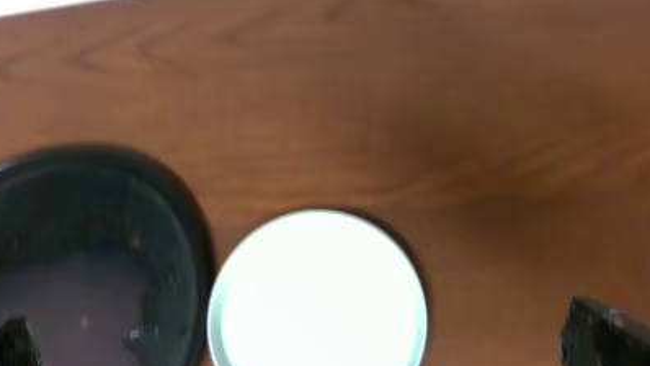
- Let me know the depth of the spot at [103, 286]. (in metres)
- Looks like 0.511 m.
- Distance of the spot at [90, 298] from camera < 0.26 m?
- Nope.
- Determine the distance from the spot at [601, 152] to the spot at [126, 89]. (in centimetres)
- Close to 52.0 cm.
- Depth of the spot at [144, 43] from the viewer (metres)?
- Approximately 0.650 m.
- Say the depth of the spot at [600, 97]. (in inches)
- Looks like 21.7 in.
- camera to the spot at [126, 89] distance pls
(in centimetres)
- It's 62.1 cm away.
